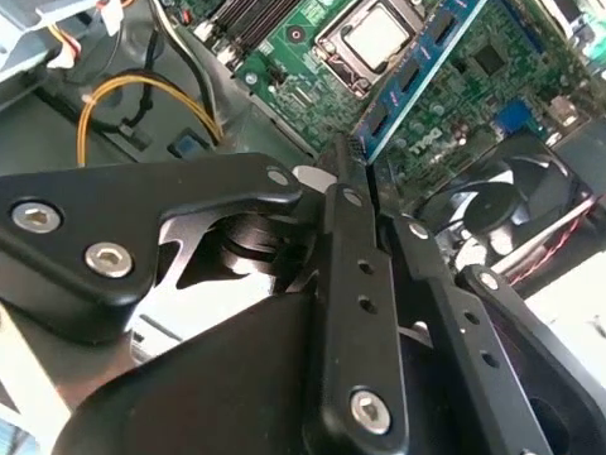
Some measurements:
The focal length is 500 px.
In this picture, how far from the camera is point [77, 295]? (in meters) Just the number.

0.070

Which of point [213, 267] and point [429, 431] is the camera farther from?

point [213, 267]

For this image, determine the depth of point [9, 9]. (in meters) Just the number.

0.189

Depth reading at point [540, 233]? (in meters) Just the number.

0.241

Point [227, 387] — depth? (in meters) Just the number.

0.070

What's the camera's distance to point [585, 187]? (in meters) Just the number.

0.235

